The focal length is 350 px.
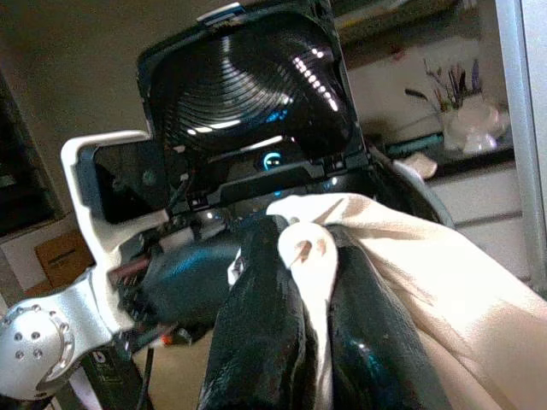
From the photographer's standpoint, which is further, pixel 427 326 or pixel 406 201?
pixel 406 201

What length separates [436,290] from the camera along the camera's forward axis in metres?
0.090

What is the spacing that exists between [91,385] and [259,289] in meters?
0.589

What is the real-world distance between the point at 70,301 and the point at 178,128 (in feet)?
1.968

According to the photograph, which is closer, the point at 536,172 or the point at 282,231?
the point at 282,231

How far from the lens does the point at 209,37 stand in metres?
0.745

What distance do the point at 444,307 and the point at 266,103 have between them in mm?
679

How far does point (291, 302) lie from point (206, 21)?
80.7 centimetres

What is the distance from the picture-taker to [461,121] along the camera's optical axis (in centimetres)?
104.7

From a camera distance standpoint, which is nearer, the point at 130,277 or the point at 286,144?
the point at 130,277

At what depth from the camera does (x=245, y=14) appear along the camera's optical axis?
72.5 centimetres

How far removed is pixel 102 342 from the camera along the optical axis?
21.1 centimetres

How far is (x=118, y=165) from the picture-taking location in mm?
167

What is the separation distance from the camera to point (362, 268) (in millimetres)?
69

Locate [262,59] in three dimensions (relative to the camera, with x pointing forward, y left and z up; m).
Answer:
(0.720, 0.022, 0.296)

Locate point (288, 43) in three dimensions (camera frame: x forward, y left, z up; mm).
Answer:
(711, -31, 323)

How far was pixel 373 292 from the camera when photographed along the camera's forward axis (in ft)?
0.208
